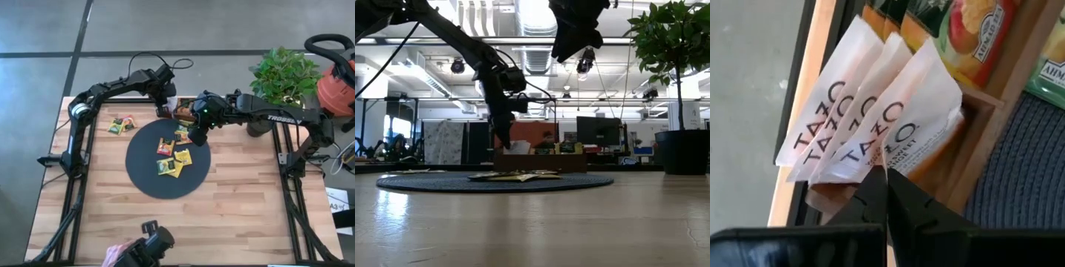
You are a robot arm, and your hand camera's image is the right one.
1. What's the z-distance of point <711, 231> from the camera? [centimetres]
Approximately 105.8 centimetres.
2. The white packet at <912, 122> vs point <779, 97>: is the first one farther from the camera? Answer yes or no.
No.
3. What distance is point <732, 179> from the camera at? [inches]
Approximately 41.2 inches.
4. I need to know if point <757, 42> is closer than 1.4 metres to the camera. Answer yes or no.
Yes.
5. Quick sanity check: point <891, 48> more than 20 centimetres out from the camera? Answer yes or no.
No.
